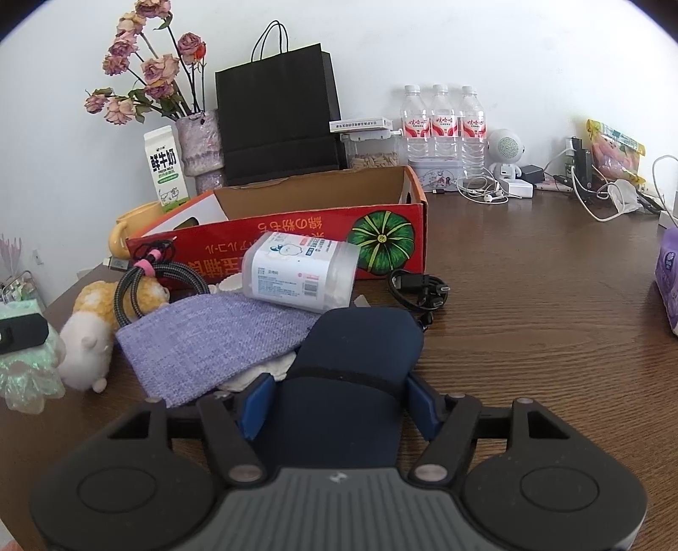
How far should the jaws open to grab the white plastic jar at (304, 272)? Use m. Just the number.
0.081
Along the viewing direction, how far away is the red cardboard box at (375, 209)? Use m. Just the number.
0.247
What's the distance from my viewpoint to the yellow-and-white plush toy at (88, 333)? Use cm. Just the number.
18.9
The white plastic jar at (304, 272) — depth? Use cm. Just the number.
21.7
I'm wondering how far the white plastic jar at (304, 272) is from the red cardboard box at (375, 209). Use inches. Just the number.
3.2
